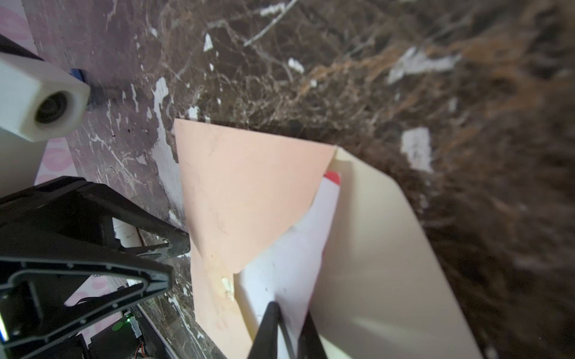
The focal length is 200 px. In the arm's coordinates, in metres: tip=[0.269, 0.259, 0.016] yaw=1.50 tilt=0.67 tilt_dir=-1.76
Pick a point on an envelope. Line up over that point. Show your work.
Envelope: at (384, 310)
Going straight down, the gripper lands at: (283, 295)
Offset right in the picture: about 0.041 m
Offset up in the picture: about 0.021 m (measured parallel to the ground, though from here the point appears below the landing spot)
Picture right, in the arm's axes = (cos(yaw), sin(yaw)) = (cos(1.50), sin(1.50)) = (0.071, 0.997)
Picture up, in the arm's axes = (-sin(yaw), cos(yaw)) = (-0.997, 0.071)
Move = offset right * picture right + offset up * picture up = 0.041 * (0.071, 0.997) + 0.021 * (-0.997, 0.071) = (-0.018, 0.042) m
Goal = tip + move = (0.269, 0.259) + (-0.018, 0.042) = (0.251, 0.301) m
Distance to move = sqrt((-0.018)^2 + 0.042^2) = 0.046 m
Lined up before the move (within 0.02 m)? 0.046 >= 0.02, so no
